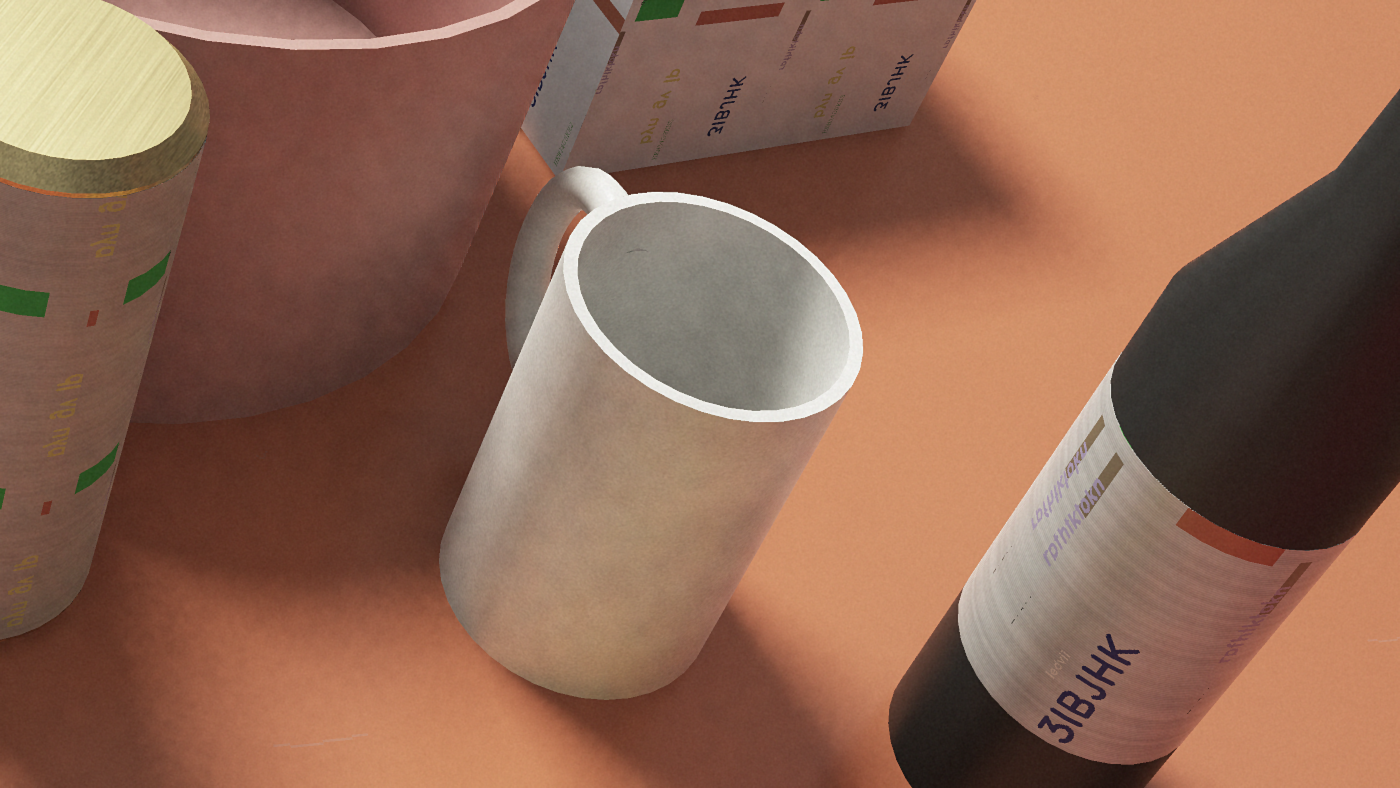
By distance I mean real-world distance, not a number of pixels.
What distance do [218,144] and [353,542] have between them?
0.341 feet

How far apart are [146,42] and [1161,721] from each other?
253 millimetres

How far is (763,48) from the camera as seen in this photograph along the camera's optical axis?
0.65 m

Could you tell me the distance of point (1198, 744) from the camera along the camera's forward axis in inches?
22.94

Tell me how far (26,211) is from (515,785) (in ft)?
0.57

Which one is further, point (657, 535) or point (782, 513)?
point (782, 513)

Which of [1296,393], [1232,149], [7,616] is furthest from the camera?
[1232,149]

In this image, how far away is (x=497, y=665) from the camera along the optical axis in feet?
1.71

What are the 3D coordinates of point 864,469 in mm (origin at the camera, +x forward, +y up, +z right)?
(609, -20, 43)

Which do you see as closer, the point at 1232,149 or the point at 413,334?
the point at 413,334

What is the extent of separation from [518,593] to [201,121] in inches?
5.58

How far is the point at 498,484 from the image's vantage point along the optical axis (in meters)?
0.50

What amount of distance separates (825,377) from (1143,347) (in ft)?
0.23

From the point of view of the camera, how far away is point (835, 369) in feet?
1.63

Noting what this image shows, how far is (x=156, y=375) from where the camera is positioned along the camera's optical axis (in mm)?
523

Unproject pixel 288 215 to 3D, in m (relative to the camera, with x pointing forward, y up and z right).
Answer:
(0.498, 0.038, -0.088)

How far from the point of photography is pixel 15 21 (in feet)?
1.34

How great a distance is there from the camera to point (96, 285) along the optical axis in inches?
16.11

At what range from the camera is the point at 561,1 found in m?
0.52

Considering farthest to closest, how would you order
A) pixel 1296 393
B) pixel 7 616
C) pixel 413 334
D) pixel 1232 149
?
pixel 1232 149
pixel 413 334
pixel 7 616
pixel 1296 393

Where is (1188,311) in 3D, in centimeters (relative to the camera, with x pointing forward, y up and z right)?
(45.5, 1.6, 9.5)

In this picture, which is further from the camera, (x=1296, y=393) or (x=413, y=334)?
(x=413, y=334)

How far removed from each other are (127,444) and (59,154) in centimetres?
15.0
